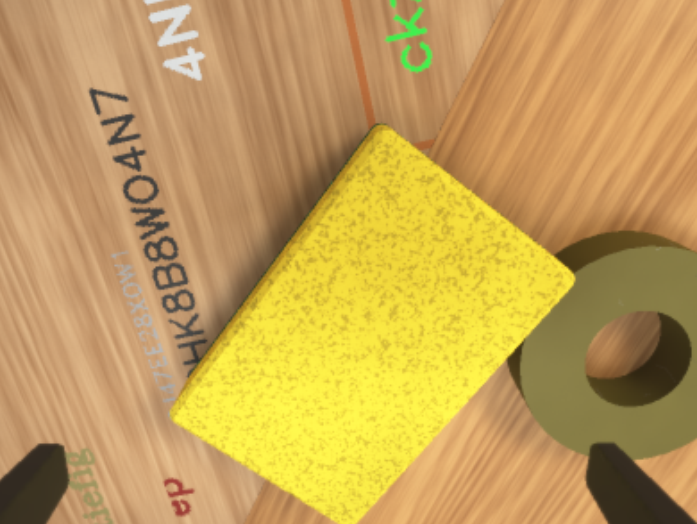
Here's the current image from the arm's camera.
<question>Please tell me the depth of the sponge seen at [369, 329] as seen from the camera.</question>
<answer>Roughly 170 mm.</answer>
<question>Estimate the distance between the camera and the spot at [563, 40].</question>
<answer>I'd estimate 176 mm.</answer>
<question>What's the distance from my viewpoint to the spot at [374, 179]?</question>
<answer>158 mm, roughly.</answer>
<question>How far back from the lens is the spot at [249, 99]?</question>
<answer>About 181 mm from the camera.</answer>
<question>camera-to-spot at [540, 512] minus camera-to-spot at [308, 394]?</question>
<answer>Looks like 45 mm.</answer>
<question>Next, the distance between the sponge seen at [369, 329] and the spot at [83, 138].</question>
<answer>Close to 103 mm.</answer>
